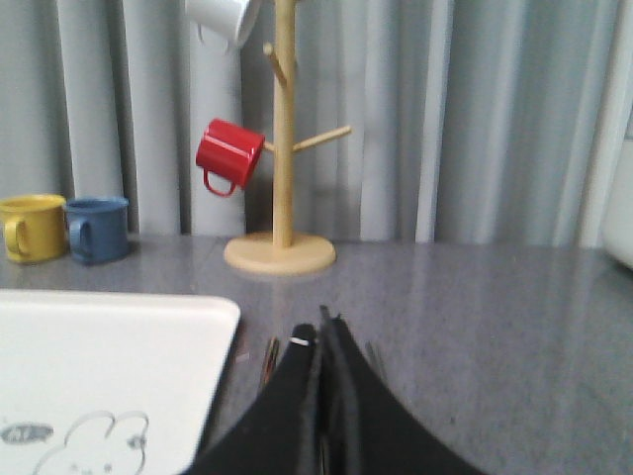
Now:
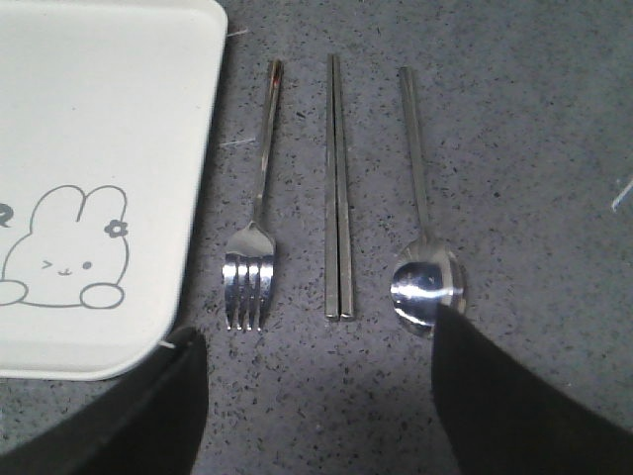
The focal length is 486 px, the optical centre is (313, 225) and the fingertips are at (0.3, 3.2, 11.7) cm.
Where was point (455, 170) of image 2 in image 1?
[416, 404]
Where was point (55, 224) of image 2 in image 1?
[87, 441]
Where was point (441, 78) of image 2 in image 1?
[399, 348]
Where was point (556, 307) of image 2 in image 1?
out of view
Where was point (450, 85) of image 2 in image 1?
[405, 353]
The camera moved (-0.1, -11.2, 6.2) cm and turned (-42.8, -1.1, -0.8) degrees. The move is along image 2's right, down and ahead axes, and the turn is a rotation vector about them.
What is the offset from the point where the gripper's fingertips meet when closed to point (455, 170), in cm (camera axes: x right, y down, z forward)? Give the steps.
Same point in image 1: (416, 404)
Lens distortion: small
Corrected for the turn = (416, 404) rotated by (42.8, 1.1, 0.8) degrees = (428, 24)
Disparity in y = 24 − 170 = -146 px
Pixels from centre = 24 − 225 = -201 px
Depth = (focal length × move down − pixels from centre × move ahead) ÷ disparity = (486 × (-11.2) − (-201) × 6.2) ÷ (-146) = (-5443.2 − (-1246.2)) ÷ (-146) = -4197 ÷ (-146) = 28.7 cm
Right of the camera = (x − centre x) × depth ÷ focal length = (455 − 313) × 28.7 ÷ 486 = 8.4 cm
Down from the camera = (y − centre y) × depth ÷ focal length = (170 − 225) × 28.7 ÷ 486 = -3.2 cm
Offset = (right, down, depth) − fingertips = (8.4, -3.2, 28.7) − (0.3, 3.2, 11.7) = (8.1, -6.4, 17.0) cm
If I closed now, would that point be between the fingertips? no
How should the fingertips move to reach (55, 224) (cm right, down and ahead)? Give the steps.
Same point in image 1: (87, 441)
Lens distortion: small
Corrected for the turn = (87, 441) rotated by (42.8, 1.1, 0.8) degrees = (105, 56)
Disparity in y = 56 − 224 = -168 px
Pixels from centre = 56 − 225 = -169 px
Depth = (focal length × move down − pixels from centre × move ahead) ÷ disparity = (486 × (-11.2) − (-169) × 6.2) ÷ (-168) = (-5443.2 − (-1047.8)) ÷ (-168) = -4395.4 ÷ (-168) = 26.2 cm
Right of the camera ≈ -13.8 cm
Down from the camera ≈ -0.1 cm
Offset = (right, down, depth) − fingertips = (-13.8, -0.1, 26.2) − (0.3, 3.2, 11.7) = (-14.1, -3.3, 14.5) cm
If I closed now, would that point be between the fingertips? no
